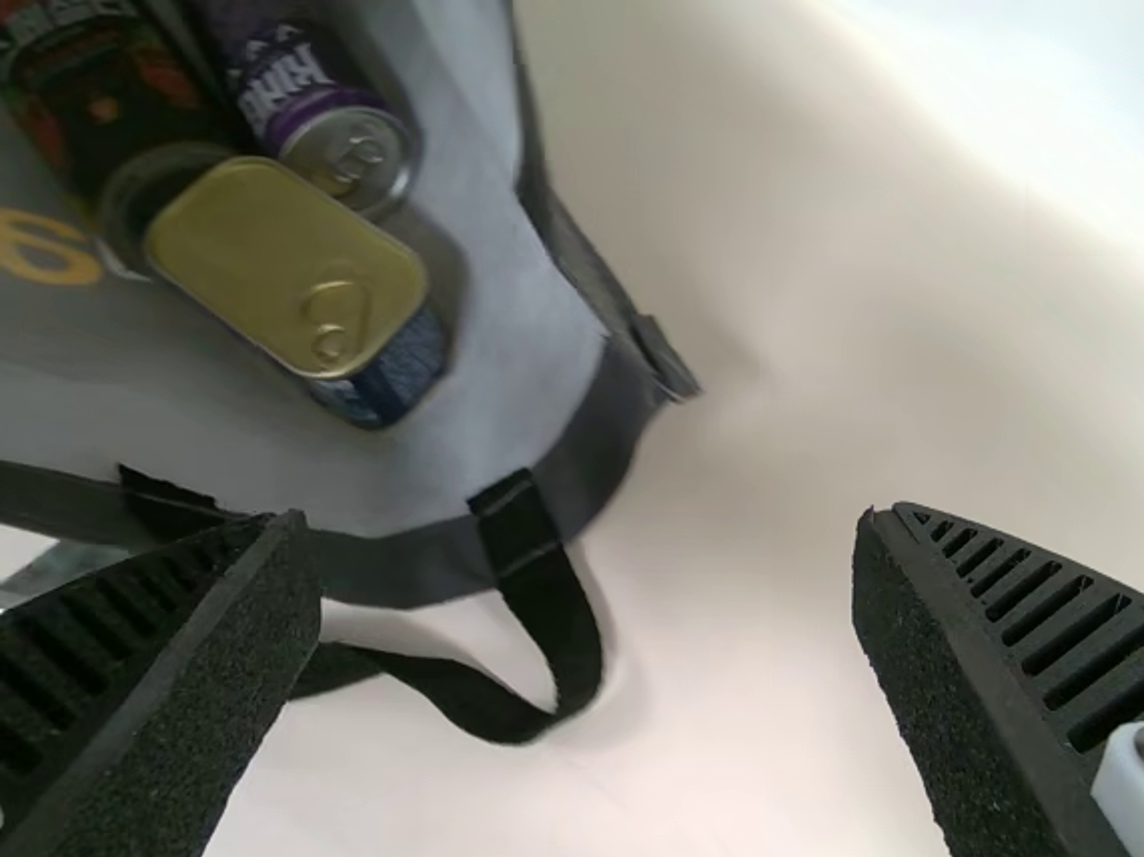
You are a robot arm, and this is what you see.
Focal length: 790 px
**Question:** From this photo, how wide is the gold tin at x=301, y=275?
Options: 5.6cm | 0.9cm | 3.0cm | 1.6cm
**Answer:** 5.6cm

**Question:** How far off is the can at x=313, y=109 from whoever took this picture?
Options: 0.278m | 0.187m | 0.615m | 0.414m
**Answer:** 0.278m

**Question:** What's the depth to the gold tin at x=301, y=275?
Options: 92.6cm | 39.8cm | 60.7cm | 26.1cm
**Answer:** 26.1cm

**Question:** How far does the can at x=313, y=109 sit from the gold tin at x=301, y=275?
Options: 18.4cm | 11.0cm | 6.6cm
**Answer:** 6.6cm

